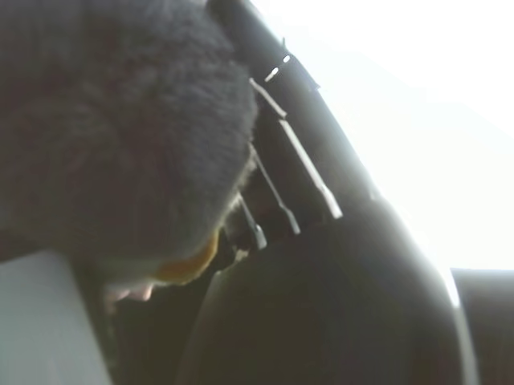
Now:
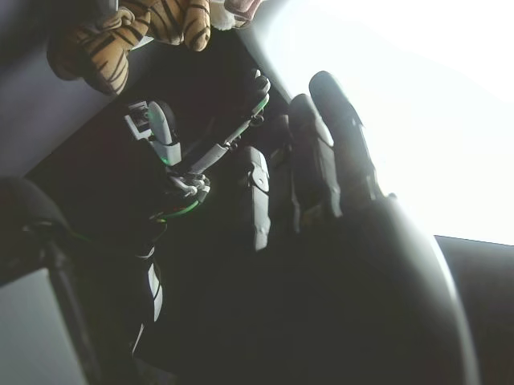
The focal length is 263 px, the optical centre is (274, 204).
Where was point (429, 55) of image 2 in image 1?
[355, 89]
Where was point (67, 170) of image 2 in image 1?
out of view
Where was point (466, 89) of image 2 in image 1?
[398, 120]
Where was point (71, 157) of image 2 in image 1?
out of view
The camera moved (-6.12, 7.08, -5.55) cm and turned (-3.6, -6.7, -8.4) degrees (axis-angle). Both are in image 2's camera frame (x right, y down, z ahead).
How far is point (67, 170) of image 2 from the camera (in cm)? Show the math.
In image 1: out of view, so can't triangulate
Depth by eye ≈ 83.0 cm
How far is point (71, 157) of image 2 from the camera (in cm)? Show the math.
In image 1: out of view, so can't triangulate
Depth by eye ≈ 82.3 cm
